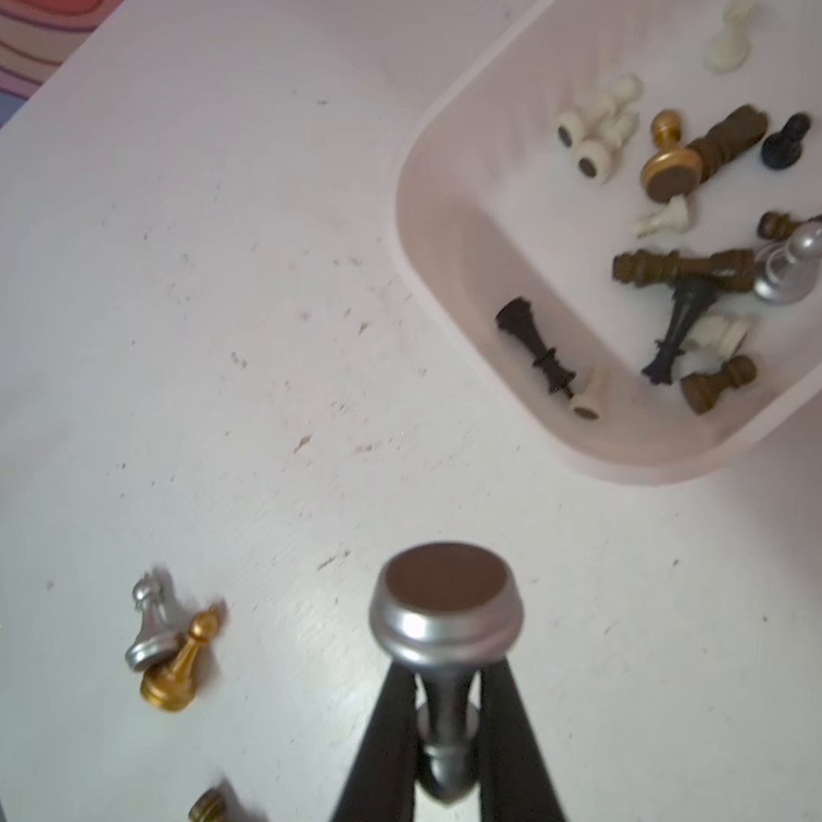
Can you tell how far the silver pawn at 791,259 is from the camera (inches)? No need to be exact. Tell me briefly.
The camera is separated from the silver pawn at 791,259 by 8 inches.

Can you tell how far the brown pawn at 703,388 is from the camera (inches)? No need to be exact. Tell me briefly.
The camera is separated from the brown pawn at 703,388 by 8 inches.

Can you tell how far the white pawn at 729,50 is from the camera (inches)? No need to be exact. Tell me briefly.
The camera is separated from the white pawn at 729,50 by 10 inches.

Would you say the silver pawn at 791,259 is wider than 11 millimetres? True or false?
true

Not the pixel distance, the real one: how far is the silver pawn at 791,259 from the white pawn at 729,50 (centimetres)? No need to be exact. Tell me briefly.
Straight-line distance, the silver pawn at 791,259 to the white pawn at 729,50: 11 centimetres.

